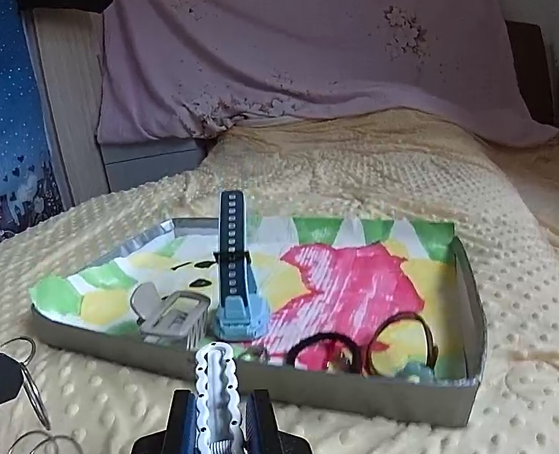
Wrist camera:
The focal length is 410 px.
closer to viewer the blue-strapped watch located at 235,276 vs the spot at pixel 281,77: The blue-strapped watch located at 235,276
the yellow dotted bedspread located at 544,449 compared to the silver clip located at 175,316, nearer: The yellow dotted bedspread
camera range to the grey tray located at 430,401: 193 millimeters
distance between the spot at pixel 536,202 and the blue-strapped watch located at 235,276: 757 millimeters
